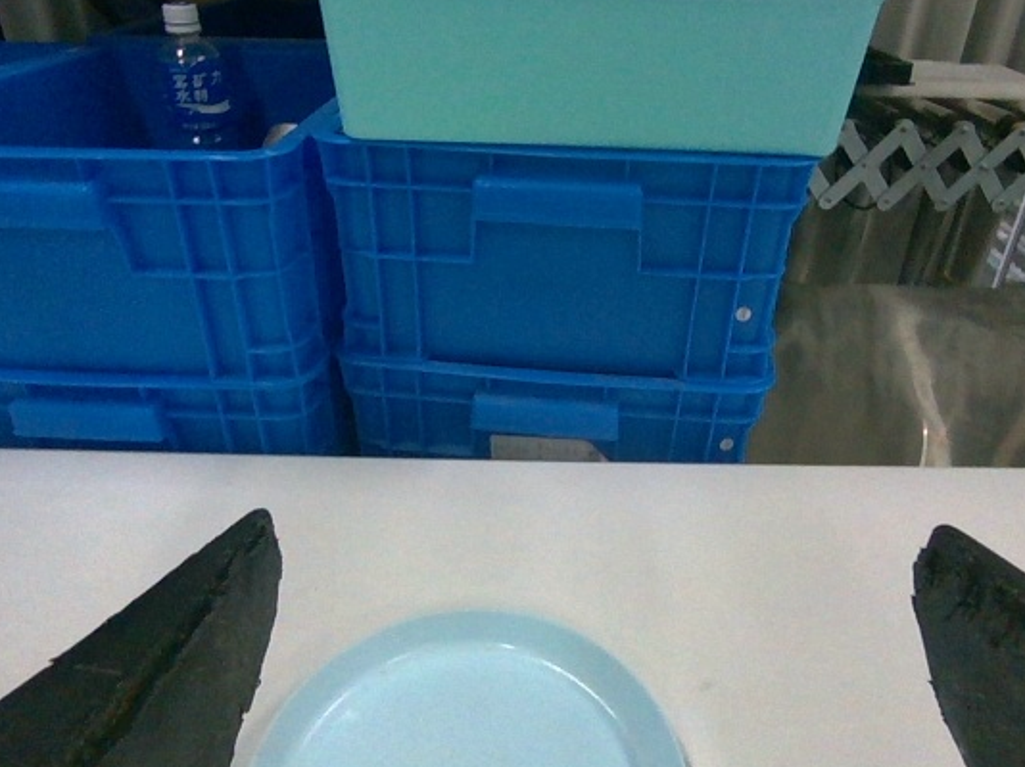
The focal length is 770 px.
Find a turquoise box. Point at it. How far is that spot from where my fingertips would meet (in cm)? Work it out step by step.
Where the fingertips would meet: pixel (596, 541), depth ≈ 10.1 cm
Turquoise box: pixel (590, 45), depth ≈ 42.9 cm
Forward = object depth - fingertip depth = 42.9 - 10.1 = 32.8 cm
Right of the fingertips ≈ 2.6 cm
Down from the fingertips ≈ -20.4 cm
Straight-line distance = sqrt(forward^2 + right^2 + down^2) = sqrt(32.8^2 + 2.6^2 + (-20.4)^2) = 38.7 cm
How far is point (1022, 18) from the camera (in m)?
1.907
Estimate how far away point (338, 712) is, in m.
0.366
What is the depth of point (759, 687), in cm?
38.4
